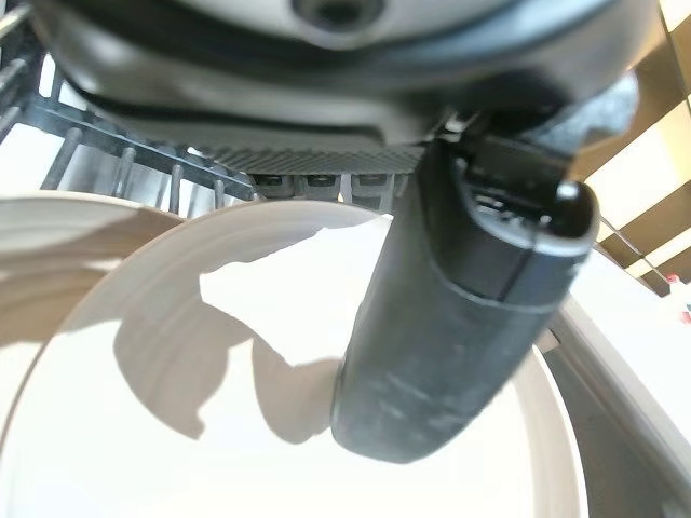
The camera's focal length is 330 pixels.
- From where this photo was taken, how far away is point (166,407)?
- 11.2 centimetres
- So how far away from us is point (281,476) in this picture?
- 11.6 centimetres
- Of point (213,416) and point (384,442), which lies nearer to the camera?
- Point (384,442)
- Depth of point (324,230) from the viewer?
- 13.7 centimetres
